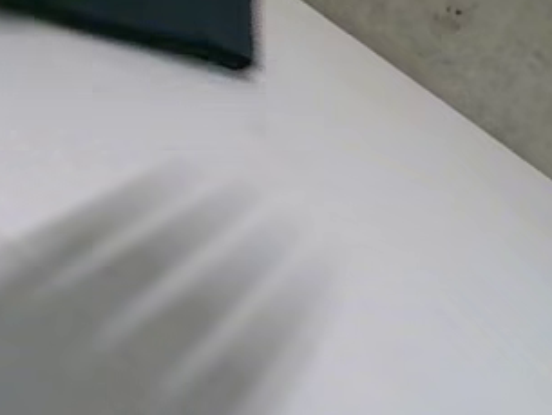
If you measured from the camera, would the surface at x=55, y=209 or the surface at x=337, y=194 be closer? the surface at x=55, y=209
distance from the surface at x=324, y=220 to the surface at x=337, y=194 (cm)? 3.5 cm
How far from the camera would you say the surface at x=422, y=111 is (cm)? 63.0 cm
